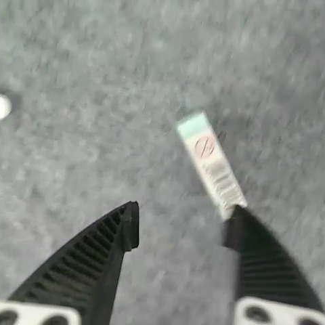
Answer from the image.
(1) Now determine: pixel (105, 173) or pixel (111, 233), which is farther from the camera?
Solution: Pixel (105, 173).
(2) depth from camera for the tube at pixel (212, 166)
Report lengths in centimeters.
Solution: Approx. 16.6 cm.
(3) What's the distance to pixel (30, 147) from the camera position (centimeters)?
Solution: Approx. 16.9 cm.
(4) Pixel (126, 121) — depth (centimeters)?
Solution: Approx. 17.2 cm.
(5) what depth is pixel (295, 288) at
Report lengths in centimeters.
Solution: Approx. 8.1 cm.
(6) Camera distance of pixel (207, 299) (centimeters)?
Solution: Approx. 20.3 cm.
